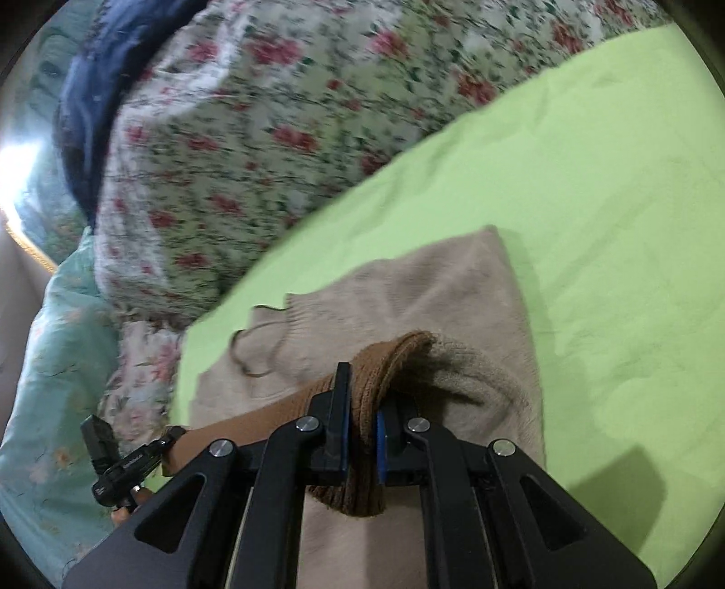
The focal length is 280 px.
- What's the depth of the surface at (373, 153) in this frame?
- about 286 mm
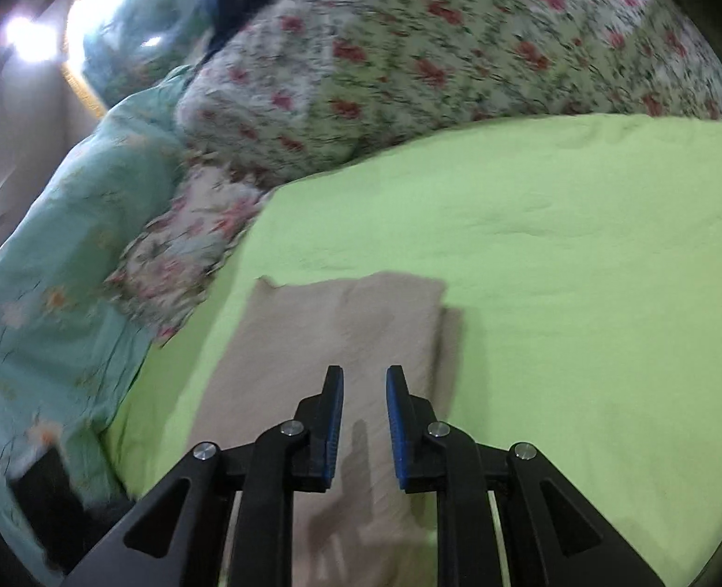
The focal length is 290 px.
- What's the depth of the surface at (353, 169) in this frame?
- about 442 mm
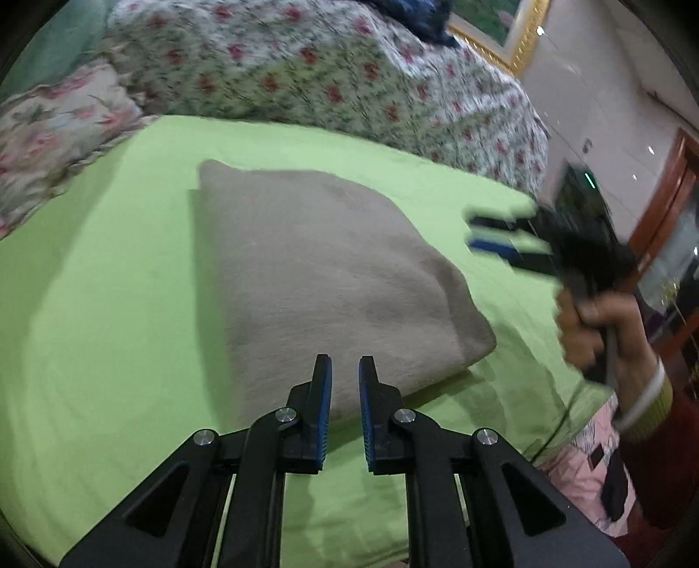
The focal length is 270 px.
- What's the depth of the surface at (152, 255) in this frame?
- about 227 mm
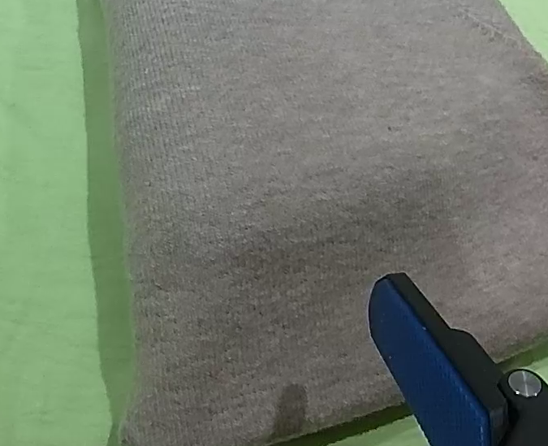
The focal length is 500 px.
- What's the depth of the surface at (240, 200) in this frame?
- about 159 mm
